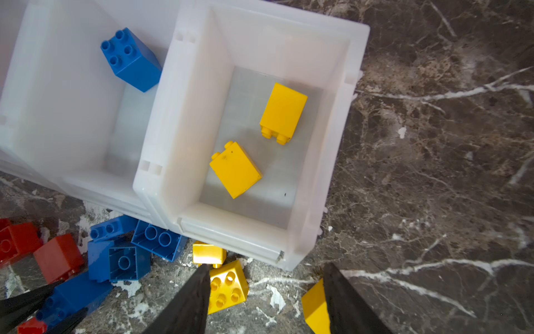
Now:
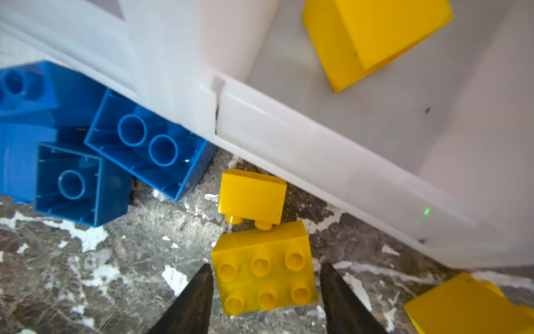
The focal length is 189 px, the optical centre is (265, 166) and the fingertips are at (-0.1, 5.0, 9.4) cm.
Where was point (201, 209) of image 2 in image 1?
[187, 262]
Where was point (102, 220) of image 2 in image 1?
[139, 277]
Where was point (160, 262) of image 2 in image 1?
[169, 296]
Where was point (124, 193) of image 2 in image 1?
[147, 262]
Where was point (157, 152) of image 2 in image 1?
[162, 240]
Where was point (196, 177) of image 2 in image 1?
[182, 246]
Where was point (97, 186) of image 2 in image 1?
[135, 260]
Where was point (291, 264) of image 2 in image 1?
[228, 282]
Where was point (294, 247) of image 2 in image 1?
[230, 274]
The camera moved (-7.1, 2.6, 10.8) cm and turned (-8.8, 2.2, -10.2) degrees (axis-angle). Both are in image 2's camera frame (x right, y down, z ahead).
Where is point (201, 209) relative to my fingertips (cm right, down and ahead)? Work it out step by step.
Match in image 1: (187, 262)
Lens distortion: small
Without the rotation = (187, 262) rotated by (8.8, -2.2, 10.2) degrees = (170, 214)
Parallax in x = 170 − 201 = -31 px
Pixels from centre = 170 − 265 = -95 px
Depth = (focal length × move right − pixels from centre × move ahead) / parallax = (189 × (-7.1) − (-95) × 10.8) / (-31) = (-1341.9 − (-1026)) / (-31) = -315.9 / (-31) = 10.2 cm
Right of the camera ≈ -3.5 cm
Down from the camera ≈ 2.1 cm
From the fingertips = (right, down, depth) − fingertips = (-3.5, 2.1, 10.2) − (-0.1, 5.0, 9.4) = (-3.4, -2.9, 0.8) cm
Would closing now pinch that exact spot? no
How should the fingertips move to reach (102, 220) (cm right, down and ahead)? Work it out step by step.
Match in image 1: (139, 277)
Lens distortion: small
Without the rotation = (139, 277) rotated by (8.8, -2.2, 10.2) degrees = (122, 220)
Parallax in x = 122 − 102 = 20 px
Pixels from centre = 122 − 265 = -143 px
Depth = (focal length × move right − pixels from centre × move ahead) / parallax = (189 × (-7.1) − (-143) × 10.8) / 20 = (-1341.9 − (-1544.4)) / 20 = 202.5 / 20 = 10.1 cm
Right of the camera ≈ -8.8 cm
Down from the camera ≈ 2.7 cm
From the fingertips = (right, down, depth) − fingertips = (-8.8, 2.7, 10.1) − (-0.1, 5.0, 9.4) = (-8.7, -2.3, 0.7) cm
Would closing now pinch that exact spot? no
